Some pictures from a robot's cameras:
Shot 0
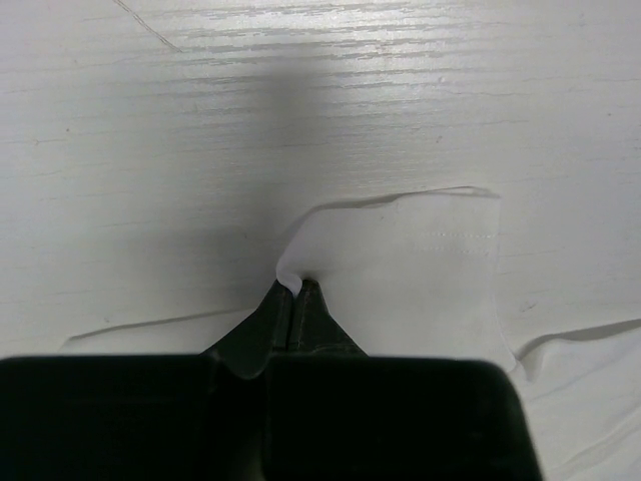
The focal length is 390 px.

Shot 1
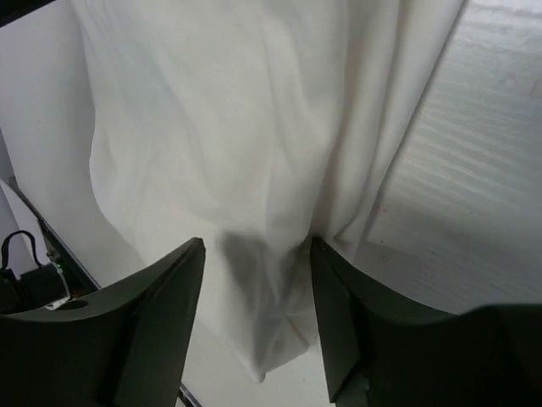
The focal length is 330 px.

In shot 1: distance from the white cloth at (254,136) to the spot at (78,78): 0.256 m
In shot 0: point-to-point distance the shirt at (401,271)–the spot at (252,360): 0.087 m
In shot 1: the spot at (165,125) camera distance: 0.163 m
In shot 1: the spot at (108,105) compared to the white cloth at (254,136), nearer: the white cloth at (254,136)
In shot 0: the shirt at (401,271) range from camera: 0.149 m
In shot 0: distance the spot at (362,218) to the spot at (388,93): 0.043 m
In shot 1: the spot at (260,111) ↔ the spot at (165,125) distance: 0.067 m
